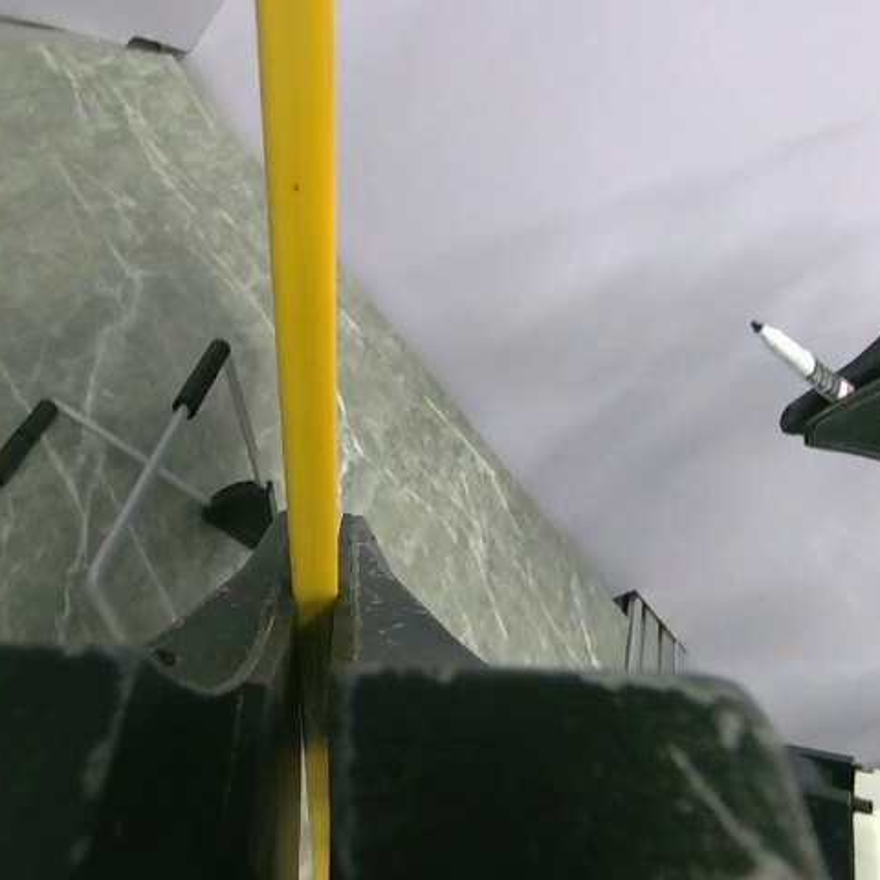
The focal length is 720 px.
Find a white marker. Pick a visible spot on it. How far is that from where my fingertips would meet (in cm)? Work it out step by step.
Where the fingertips would meet: at (331, 530), depth ≈ 14.9 cm
White marker: at (825, 380), depth ≈ 31.5 cm
Forward = object depth − fingertip depth = 31.5 − 14.9 = 16.6 cm
Right of the fingertips ≈ 21.2 cm
Down from the fingertips ≈ -4.6 cm
Distance = √(forward² + right² + down²) = √(16.6² + 21.2² + (-4.6)²) = 27.3 cm
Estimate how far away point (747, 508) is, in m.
0.67
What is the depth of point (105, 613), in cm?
32.6
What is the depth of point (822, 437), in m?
0.32
